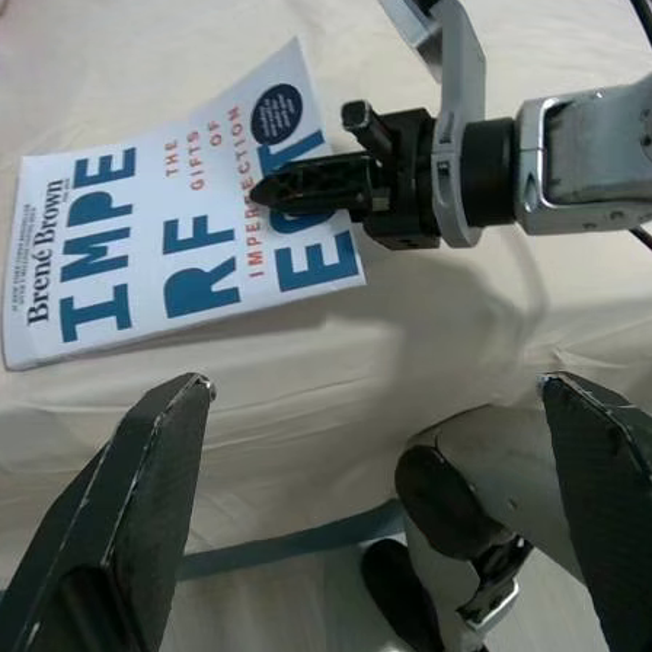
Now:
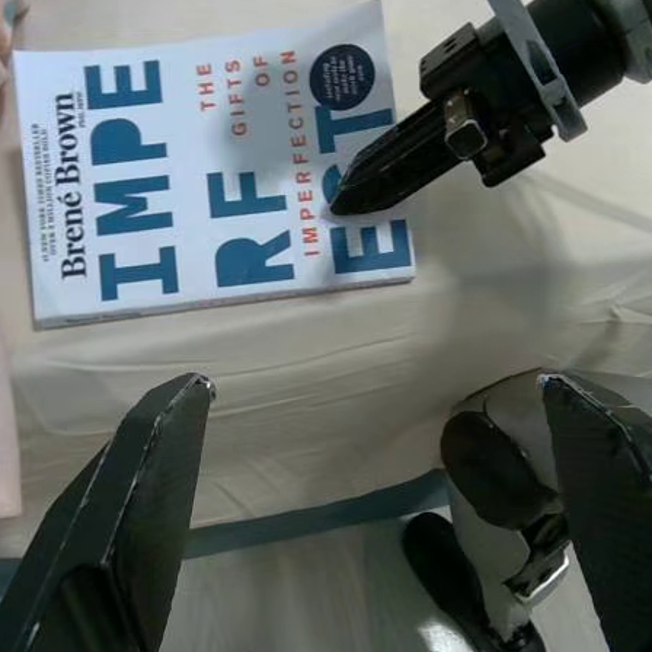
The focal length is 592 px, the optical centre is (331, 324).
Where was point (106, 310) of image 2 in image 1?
[66, 351]
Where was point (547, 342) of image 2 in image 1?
[494, 383]
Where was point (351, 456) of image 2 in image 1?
[308, 489]
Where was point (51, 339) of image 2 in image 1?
[15, 382]
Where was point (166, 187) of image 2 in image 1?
[127, 236]
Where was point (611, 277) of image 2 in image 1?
[552, 323]
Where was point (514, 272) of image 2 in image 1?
[461, 319]
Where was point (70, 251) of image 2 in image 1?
[36, 299]
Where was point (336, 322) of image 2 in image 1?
[293, 365]
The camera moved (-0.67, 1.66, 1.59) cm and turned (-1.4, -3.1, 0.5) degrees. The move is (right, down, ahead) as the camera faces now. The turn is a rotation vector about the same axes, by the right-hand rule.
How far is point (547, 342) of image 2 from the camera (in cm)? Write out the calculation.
Match in image 1: (494, 383)
Lens distortion: small
Corrected for the turn = (494, 383) rotated by (1.4, 3.1, -0.5) degrees = (529, 368)
Shift in y = 368 − 342 = 26 px
Pixels from centre = 368 − 324 = 44 px
Depth = (focal length × move down − pixels from centre × move ahead) ÷ shift = (592 × 1.66 − 44 × 1.59) ÷ 26 = (982.72 − 69.96) ÷ 26 = 912.76 ÷ 26 = 35.1 cm
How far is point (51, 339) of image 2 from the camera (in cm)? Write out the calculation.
Match in image 1: (15, 382)
Lens distortion: small
Corrected for the turn = (15, 382) rotated by (1.4, 3.1, -0.5) degrees = (56, 369)
Shift in y = 369 − 339 = 30 px
Pixels from centre = 369 − 324 = 45 px
Depth = (focal length × move down − pixels from centre × move ahead) ÷ shift = (592 × 1.66 − 45 × 1.59) ÷ 30 = (982.72 − 71.55) ÷ 30 = 911.17 ÷ 30 = 30.4 cm
